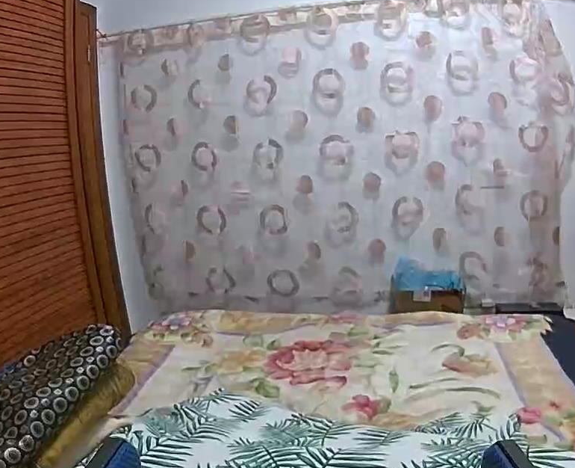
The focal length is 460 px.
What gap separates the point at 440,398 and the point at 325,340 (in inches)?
18.68

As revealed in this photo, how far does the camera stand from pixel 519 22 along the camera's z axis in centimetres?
183.9

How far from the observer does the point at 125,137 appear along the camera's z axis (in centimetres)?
231.2

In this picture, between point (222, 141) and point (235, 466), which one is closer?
point (235, 466)

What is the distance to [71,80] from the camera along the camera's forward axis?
129.1 centimetres

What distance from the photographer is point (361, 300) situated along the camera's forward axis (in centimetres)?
217.8

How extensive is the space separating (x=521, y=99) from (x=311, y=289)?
1.366 meters

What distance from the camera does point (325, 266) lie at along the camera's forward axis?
7.202 feet

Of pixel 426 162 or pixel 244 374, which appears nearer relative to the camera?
pixel 244 374

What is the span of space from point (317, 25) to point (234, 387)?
1.688 meters

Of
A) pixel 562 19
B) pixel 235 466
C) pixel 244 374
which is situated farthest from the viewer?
pixel 562 19

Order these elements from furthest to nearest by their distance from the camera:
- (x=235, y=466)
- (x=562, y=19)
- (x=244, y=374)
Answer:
(x=562, y=19) → (x=244, y=374) → (x=235, y=466)

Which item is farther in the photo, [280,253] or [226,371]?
[280,253]

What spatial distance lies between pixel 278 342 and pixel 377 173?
3.405 feet

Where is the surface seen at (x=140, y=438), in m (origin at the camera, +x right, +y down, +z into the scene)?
(-0.163, 0.214, 0.448)

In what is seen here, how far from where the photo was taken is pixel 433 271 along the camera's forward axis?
2079 mm

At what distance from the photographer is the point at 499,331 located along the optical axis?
4.222 feet

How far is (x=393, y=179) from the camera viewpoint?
208.8 cm

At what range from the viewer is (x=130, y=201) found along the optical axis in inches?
93.00

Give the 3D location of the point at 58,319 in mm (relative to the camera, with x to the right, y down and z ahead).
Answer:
(-661, 220, 1201)

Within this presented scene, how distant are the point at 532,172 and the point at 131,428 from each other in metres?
2.010

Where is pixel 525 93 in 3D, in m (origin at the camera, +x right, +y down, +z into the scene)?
(1.074, -0.695, 1.884)

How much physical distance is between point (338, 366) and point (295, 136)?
4.131 feet
